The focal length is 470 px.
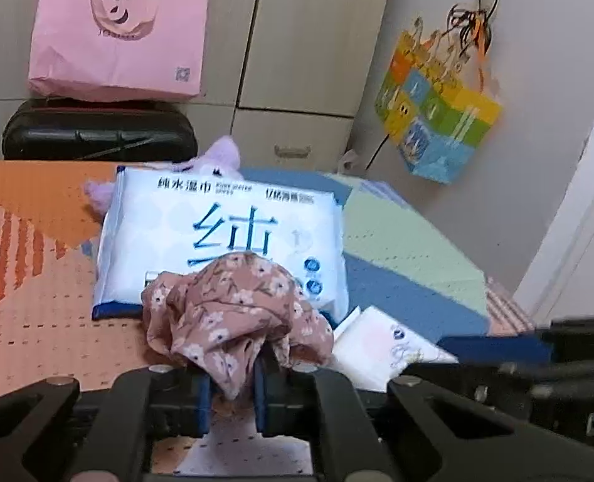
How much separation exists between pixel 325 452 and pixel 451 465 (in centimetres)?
2.1

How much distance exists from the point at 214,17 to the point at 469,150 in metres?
0.582

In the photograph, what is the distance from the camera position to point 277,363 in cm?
11.8

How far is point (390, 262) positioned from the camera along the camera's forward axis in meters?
0.321

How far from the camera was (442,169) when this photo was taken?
2.803 feet

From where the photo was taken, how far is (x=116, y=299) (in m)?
0.199

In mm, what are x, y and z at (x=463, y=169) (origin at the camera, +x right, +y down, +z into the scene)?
(333, -139, 885)

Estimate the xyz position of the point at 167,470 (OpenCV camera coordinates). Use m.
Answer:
(-0.044, 0.083, 0.149)

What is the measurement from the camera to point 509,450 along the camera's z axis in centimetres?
6.7

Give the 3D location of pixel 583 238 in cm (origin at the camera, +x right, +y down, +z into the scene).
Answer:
(53.5, -0.4, 74.9)

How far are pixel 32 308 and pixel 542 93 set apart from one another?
2.640 feet

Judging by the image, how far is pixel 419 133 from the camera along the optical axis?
84.1 cm

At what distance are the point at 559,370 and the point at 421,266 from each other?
0.200 metres

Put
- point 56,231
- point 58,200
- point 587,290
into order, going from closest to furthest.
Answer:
point 56,231 → point 58,200 → point 587,290

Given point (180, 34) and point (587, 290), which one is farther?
point (587, 290)

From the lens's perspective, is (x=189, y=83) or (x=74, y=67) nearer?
(x=74, y=67)

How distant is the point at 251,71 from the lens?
3.311 feet

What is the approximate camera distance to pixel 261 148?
1.142 meters

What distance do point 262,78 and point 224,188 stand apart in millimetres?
868

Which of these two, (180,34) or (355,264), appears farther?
(180,34)

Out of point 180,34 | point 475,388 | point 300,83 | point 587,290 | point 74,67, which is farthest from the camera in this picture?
point 300,83

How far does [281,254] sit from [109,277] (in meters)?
0.083

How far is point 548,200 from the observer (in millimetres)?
707
